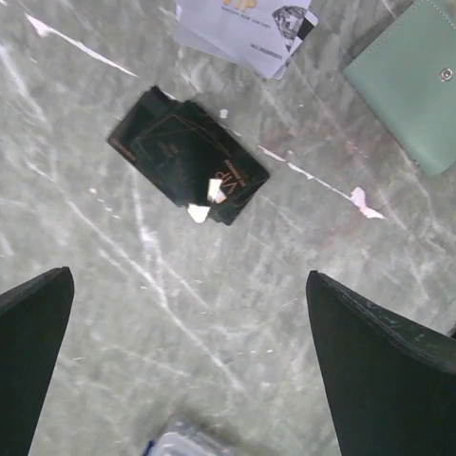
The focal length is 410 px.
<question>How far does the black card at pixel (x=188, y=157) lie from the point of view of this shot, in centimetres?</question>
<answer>33.0 cm</answer>
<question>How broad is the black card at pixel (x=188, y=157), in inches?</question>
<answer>2.3 in</answer>
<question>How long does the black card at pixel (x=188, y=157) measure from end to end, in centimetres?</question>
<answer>9.6 cm</answer>
